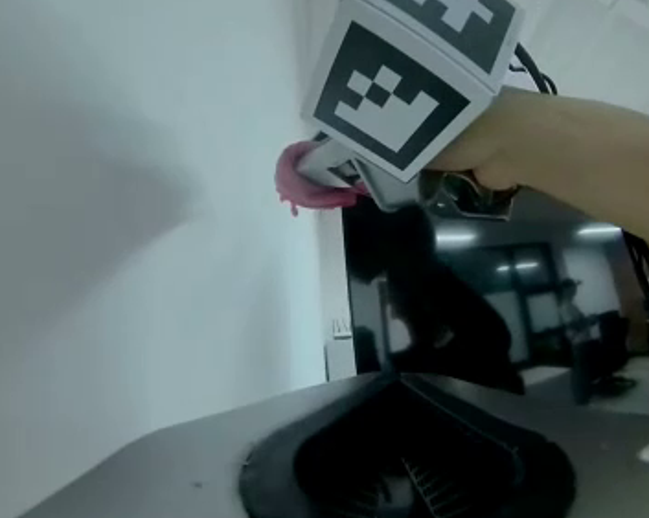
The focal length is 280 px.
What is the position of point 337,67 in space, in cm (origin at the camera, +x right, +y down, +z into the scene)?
(0.2, -7.0, 8.9)

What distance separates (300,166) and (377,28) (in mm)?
157

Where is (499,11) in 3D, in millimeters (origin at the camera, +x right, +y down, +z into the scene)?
(63, -95, 68)

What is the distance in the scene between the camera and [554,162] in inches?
3.91

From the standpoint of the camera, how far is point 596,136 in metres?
0.08

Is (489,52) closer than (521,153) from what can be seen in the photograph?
Yes

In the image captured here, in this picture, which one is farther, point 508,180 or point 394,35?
point 508,180

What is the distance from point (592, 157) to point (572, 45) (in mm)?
1909

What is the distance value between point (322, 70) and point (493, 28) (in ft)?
0.22

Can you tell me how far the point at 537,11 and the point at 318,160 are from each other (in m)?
1.67

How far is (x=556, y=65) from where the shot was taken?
3.498ft

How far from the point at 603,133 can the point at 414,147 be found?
9.1cm

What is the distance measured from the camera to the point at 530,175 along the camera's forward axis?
0.382ft

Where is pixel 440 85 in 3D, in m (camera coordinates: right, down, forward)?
(0.037, -0.059, 0.076)

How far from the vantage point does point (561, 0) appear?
69.6cm

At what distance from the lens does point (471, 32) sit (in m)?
0.07

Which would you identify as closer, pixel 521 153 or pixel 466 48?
pixel 466 48

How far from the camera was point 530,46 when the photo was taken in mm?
1003

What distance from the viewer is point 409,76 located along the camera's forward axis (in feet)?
0.26

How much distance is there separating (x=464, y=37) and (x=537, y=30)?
1754mm

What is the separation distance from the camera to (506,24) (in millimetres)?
68
